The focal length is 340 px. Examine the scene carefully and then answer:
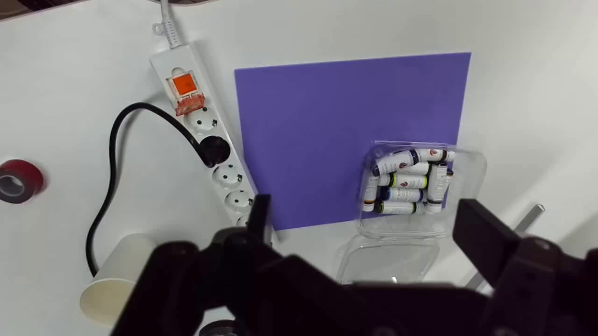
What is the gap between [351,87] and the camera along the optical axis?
18.43 inches

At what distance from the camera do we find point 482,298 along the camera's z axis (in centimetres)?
9.1

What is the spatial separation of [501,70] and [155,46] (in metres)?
0.470

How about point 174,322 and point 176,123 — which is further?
point 176,123

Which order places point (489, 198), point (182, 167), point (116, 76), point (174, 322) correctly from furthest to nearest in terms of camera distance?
1. point (489, 198)
2. point (182, 167)
3. point (116, 76)
4. point (174, 322)

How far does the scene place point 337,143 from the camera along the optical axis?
1.648ft

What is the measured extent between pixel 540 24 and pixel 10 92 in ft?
2.243

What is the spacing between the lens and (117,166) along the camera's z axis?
462 mm

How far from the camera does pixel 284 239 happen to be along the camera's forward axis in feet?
1.860

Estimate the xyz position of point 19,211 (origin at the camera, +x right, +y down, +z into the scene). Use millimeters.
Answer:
(-382, 57, 467)

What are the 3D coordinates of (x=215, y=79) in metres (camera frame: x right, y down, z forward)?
(-0.107, -0.114, 0.434)

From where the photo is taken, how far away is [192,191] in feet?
1.636

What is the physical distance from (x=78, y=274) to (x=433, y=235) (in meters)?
0.588

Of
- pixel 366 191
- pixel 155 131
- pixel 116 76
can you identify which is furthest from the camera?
pixel 366 191

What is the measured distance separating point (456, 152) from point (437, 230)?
151 millimetres

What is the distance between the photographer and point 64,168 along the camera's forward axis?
45.1 cm

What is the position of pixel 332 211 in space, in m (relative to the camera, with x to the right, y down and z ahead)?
(0.052, 0.068, 0.556)

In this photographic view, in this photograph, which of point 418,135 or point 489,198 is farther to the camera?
point 489,198

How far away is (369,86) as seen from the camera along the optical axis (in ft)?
1.546

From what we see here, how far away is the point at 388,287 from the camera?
97 millimetres

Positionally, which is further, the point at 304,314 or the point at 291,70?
the point at 291,70

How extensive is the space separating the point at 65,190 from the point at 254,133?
0.267m

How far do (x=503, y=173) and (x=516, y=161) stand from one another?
0.029 metres
